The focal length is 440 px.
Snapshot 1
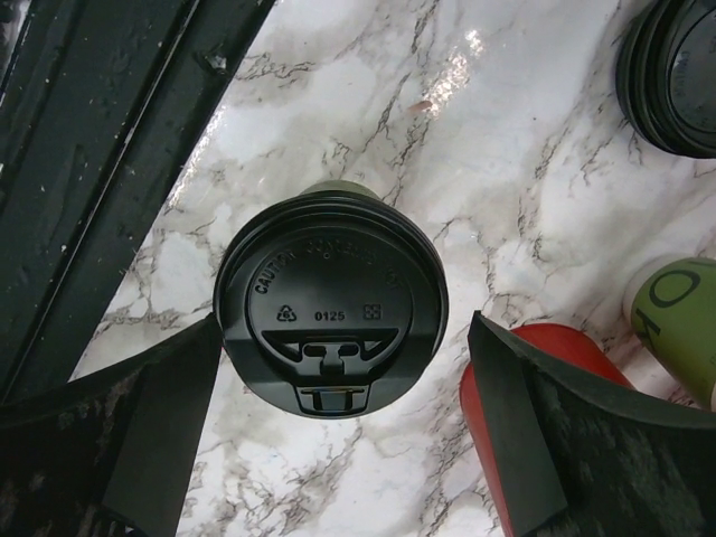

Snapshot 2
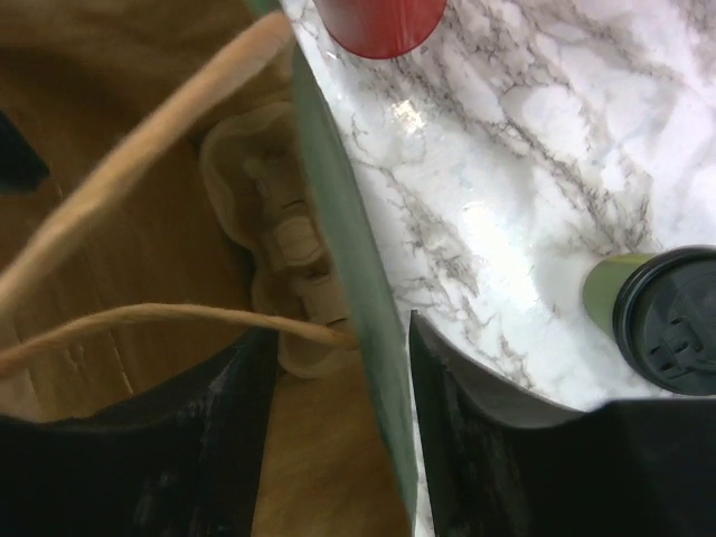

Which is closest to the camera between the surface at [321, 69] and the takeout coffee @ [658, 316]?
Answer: takeout coffee @ [658, 316]
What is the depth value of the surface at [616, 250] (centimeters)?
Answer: 35.8
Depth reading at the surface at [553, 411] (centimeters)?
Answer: 7.5
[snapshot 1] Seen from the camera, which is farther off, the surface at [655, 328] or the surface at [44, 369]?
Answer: surface at [44, 369]
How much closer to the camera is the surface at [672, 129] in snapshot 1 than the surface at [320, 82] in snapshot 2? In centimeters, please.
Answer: 15.9
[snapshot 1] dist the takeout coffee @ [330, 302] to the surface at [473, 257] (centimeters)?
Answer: 14.7
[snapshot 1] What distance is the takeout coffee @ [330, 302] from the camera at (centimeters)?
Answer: 15.6
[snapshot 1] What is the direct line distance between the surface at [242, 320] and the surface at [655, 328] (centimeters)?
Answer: 23.4
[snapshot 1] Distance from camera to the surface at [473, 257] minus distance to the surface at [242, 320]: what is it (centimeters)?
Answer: 12.0
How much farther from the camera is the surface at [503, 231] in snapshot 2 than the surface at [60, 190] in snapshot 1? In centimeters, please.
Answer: 11.0
